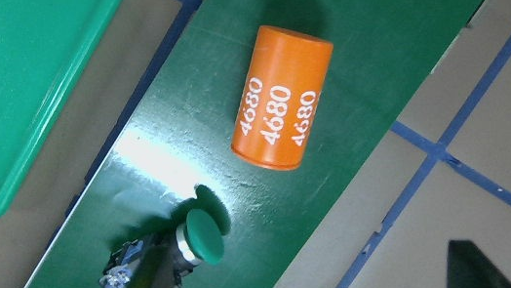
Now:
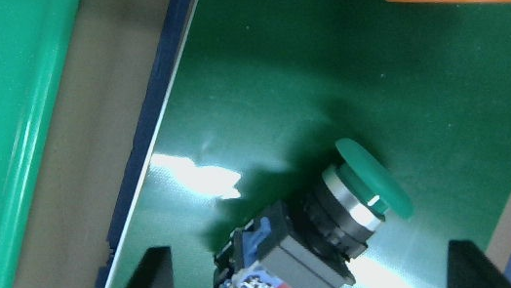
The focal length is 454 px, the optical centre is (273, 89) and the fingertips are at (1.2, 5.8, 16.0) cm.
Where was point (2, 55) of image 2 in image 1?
[50, 42]
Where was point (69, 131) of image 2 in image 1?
[79, 102]
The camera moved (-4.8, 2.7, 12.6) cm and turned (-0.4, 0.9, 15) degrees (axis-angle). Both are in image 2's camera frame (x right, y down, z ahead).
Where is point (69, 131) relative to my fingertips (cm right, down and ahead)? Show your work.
In image 1: (79, 102)
Lens distortion: small
With the camera's turn undone = (79, 102) rotated by (0.4, -0.9, -15) degrees = (80, 150)
Shift in y = 150 - 131 = 19 px
Pixels from centre = 150 - 89 = 61 px
Depth = (focal length * move down - pixels from centre * move ahead) / shift = (454 * 2.7 - 61 * 12.6) / 19 = (1225.8 - 768.6) / 19 = 457.2 / 19 = 24.1 cm
Right of the camera = (x - centre x) * depth / focal length = (69 - 273) * 24.1 / 454 = -10.8 cm
Down from the camera = (y - centre y) * depth / focal length = (131 - 89) * 24.1 / 454 = 2.2 cm
From the fingertips = (right, down, depth) - fingertips = (-10.8, 2.2, 24.1) - (1.2, 5.8, 16.0) = (-12.0, -3.6, 8.1) cm
Between the fingers? no
